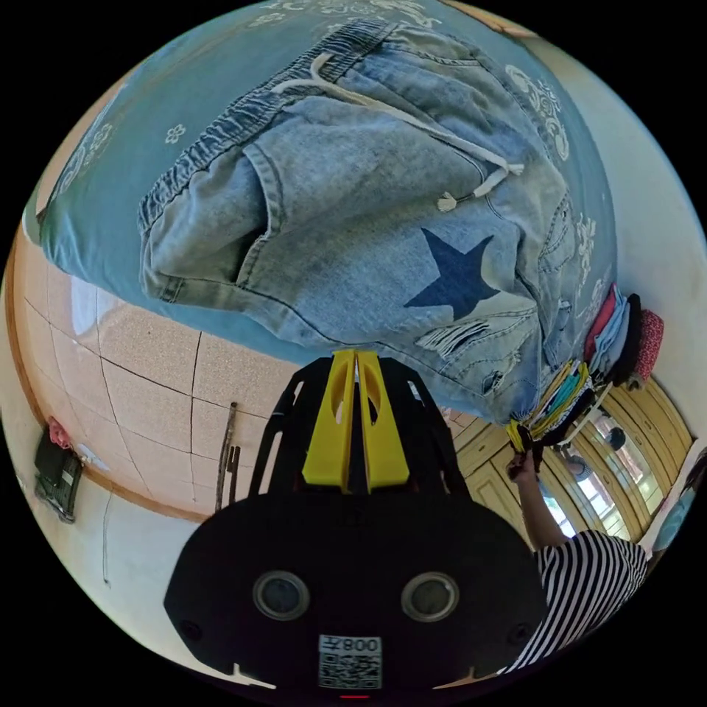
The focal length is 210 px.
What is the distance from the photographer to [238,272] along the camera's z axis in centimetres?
18.0

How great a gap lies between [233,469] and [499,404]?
4.947 feet

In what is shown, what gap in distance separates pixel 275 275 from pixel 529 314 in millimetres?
443

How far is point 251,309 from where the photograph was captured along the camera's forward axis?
0.221 meters

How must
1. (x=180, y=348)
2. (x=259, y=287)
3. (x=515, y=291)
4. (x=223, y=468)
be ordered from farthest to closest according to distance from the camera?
(x=223, y=468)
(x=180, y=348)
(x=515, y=291)
(x=259, y=287)

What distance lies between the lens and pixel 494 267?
0.236m

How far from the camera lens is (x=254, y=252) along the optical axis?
0.164 m

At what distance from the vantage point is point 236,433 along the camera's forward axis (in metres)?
1.196

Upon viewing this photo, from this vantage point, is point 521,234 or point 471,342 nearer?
point 521,234

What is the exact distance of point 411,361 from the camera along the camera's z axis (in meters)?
0.335

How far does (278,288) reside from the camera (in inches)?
8.36

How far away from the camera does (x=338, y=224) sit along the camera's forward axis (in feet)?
0.602

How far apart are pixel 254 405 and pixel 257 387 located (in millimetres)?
151

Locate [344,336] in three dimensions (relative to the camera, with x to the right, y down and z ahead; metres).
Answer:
(-0.015, -0.030, 0.263)

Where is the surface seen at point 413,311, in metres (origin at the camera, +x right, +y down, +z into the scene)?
(0.072, -0.062, 0.250)

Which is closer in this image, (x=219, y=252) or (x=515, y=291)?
(x=219, y=252)

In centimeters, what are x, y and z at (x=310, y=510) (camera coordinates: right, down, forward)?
(-1.3, 4.2, 4.8)

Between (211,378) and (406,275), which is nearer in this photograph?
(406,275)

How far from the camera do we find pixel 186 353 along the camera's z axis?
0.772m

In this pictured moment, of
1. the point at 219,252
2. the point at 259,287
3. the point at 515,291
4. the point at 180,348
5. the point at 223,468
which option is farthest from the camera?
the point at 223,468

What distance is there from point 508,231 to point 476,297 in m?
0.111

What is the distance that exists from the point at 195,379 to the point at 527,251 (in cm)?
129.9

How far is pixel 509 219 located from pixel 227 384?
1.213 metres
